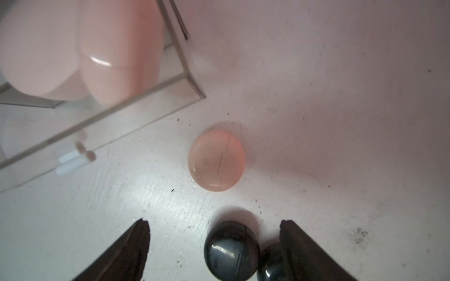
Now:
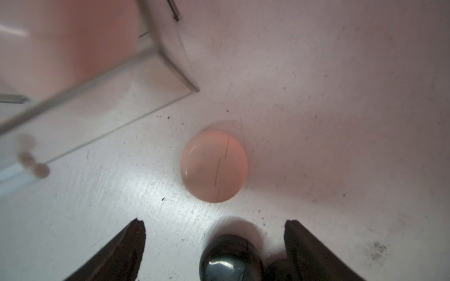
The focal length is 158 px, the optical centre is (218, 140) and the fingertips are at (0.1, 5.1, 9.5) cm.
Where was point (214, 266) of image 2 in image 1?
[216, 249]
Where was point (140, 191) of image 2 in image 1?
[153, 184]
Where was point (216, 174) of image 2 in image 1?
[219, 167]
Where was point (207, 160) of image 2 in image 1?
[210, 156]
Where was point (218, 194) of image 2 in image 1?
[220, 184]
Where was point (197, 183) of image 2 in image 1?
[203, 174]
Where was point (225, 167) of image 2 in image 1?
[226, 161]
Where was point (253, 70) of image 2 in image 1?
[249, 79]
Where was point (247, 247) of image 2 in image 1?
[246, 232]
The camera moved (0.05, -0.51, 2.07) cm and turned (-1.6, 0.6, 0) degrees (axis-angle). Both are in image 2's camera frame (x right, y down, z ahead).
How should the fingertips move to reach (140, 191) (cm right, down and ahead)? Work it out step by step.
Match in image 1: (153, 184)
Lens distortion: small, but non-square pixels can throw off triangulation
Depth by eye ≈ 13.3 cm
Right of the camera ≈ -6.5 cm
Down from the camera ≈ 4.1 cm
Offset = (right, down, depth) - fingertips = (-6.5, 4.1, 13.3) - (0.1, 5.1, 9.5) = (-6.6, -1.0, 3.8) cm
Between the fingers? no
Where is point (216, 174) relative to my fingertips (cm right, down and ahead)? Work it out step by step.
Match in image 1: (219, 167)
Lens distortion: small, but non-square pixels can throw off triangulation
Depth by eye ≈ 10.6 cm
Right of the camera ≈ -0.1 cm
Down from the camera ≈ 2.1 cm
Offset = (right, down, depth) - fingertips = (-0.1, 2.1, 10.6) - (0.1, 5.1, 9.5) = (-0.2, -3.0, 1.1) cm
Between the fingers? no
